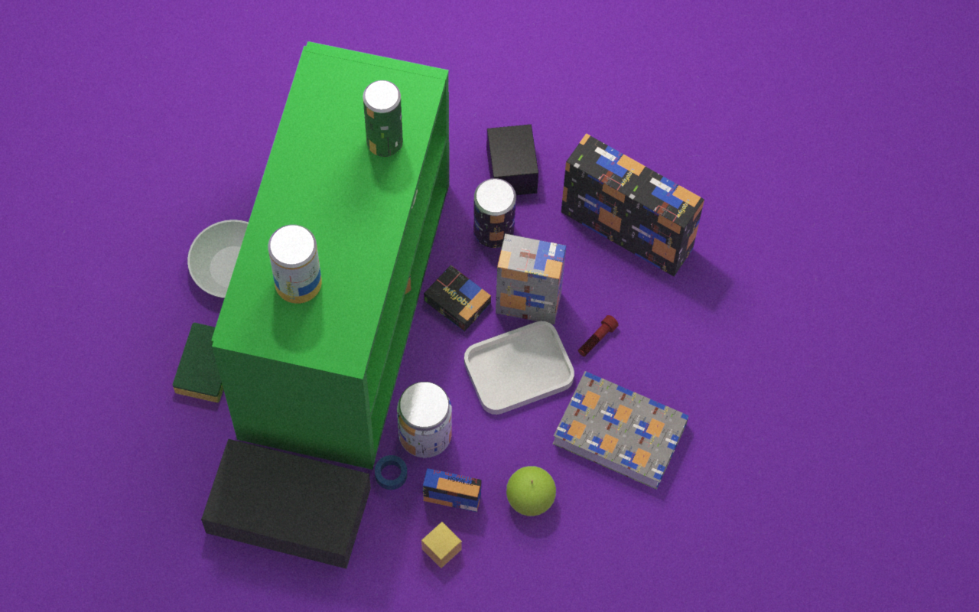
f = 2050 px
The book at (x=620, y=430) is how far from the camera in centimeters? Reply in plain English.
Looks like 314 cm.
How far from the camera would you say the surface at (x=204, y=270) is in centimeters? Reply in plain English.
About 328 cm.
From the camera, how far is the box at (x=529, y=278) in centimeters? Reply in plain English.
312 cm from the camera.
